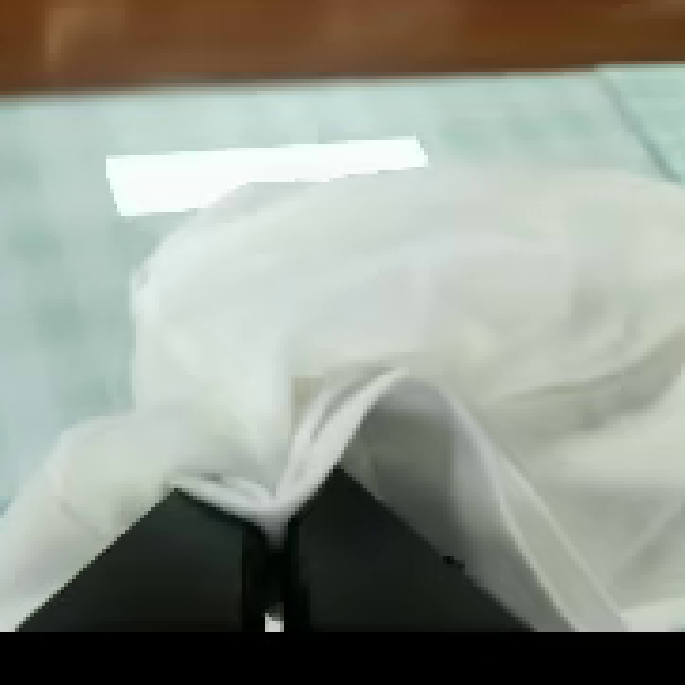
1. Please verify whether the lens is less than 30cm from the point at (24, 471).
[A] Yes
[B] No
[B]
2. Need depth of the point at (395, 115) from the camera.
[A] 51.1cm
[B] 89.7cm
[B]
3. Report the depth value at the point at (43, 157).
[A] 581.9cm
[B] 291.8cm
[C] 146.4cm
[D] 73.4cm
[D]
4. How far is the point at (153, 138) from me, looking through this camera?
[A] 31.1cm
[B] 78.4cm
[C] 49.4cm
[B]
